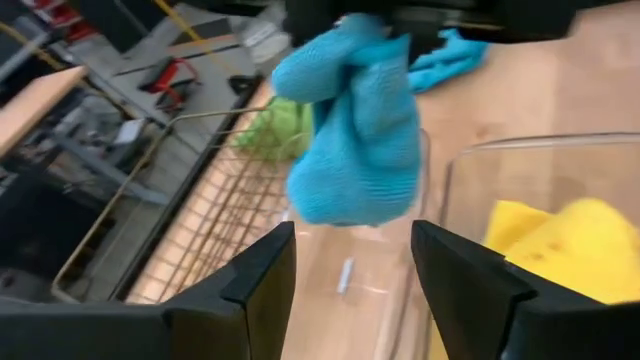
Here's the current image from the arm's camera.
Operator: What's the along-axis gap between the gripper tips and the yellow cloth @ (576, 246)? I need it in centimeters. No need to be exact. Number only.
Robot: 10
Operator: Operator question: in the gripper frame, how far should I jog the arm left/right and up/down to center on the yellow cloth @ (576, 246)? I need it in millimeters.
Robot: 168 right, 64 down
